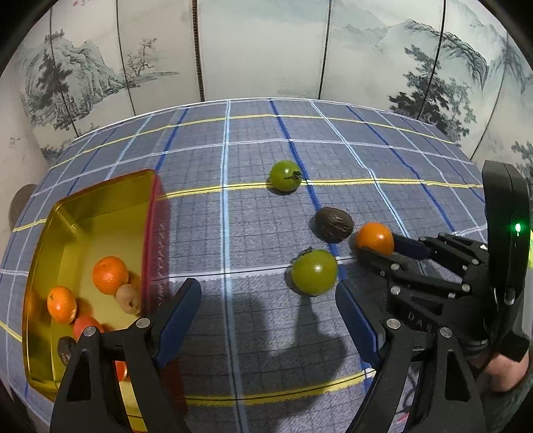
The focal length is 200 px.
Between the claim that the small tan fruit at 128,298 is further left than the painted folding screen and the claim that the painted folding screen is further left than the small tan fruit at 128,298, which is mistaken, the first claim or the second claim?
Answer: the second claim
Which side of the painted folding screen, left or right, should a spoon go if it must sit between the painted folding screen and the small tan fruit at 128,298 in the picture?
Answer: left
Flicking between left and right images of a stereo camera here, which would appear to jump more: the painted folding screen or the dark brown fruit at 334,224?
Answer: the dark brown fruit
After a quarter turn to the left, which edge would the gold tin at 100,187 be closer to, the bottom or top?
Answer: bottom
